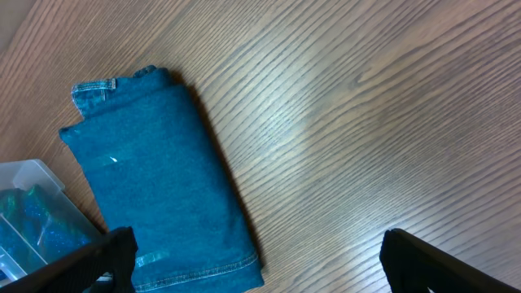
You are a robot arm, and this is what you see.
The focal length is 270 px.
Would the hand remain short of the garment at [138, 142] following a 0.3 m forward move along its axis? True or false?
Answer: false
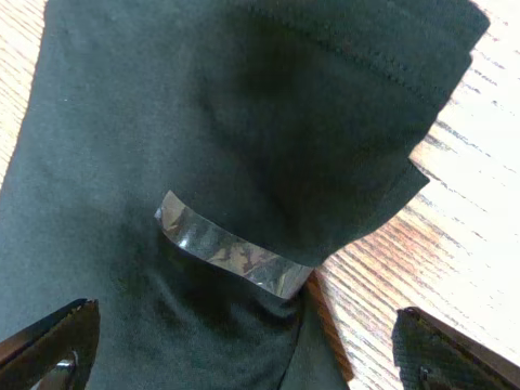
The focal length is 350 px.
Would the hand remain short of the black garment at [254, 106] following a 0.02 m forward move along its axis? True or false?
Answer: true
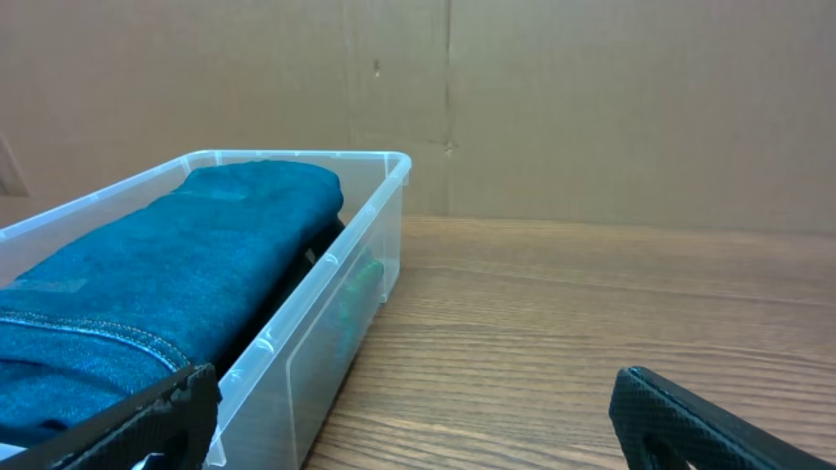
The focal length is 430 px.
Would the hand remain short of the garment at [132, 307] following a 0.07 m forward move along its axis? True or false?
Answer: true
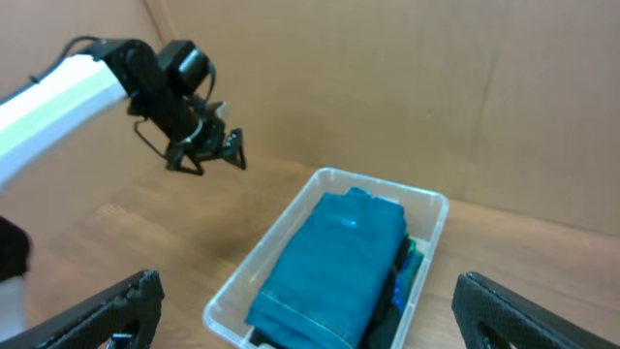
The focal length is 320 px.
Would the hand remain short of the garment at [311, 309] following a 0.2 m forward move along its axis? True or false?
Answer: true
